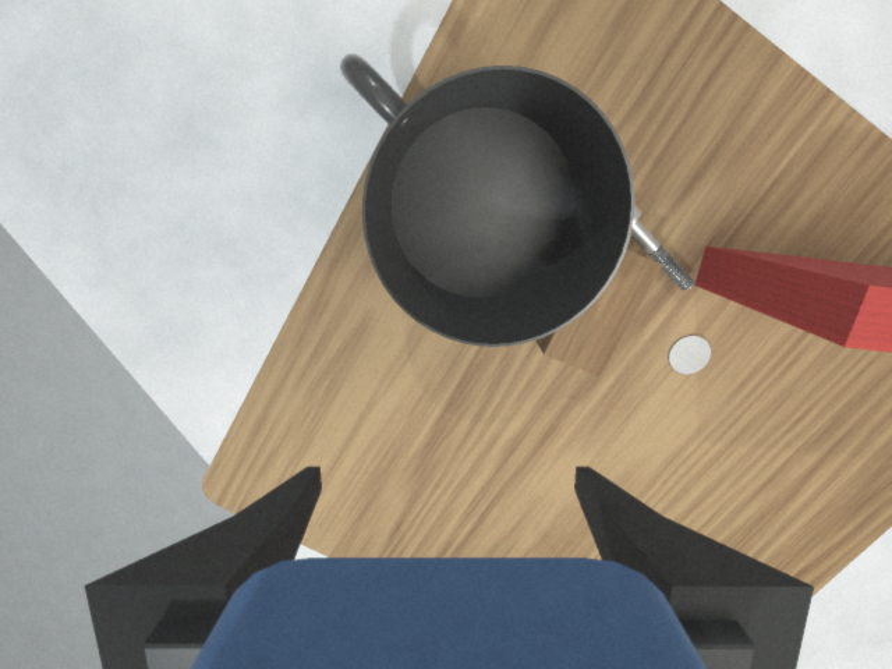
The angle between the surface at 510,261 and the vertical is 90 degrees.
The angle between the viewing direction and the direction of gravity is 18 degrees.
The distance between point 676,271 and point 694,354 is 5.6 cm.
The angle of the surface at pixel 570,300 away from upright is 0 degrees.
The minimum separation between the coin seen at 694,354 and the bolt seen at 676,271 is 3.0 cm.
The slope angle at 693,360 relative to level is 0 degrees.
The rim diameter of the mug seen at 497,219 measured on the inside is 9.5 cm.
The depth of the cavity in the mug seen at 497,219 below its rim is 7.4 cm.
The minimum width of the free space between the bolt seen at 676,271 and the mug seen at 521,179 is 1.9 cm.
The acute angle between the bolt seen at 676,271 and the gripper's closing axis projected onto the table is 43 degrees.
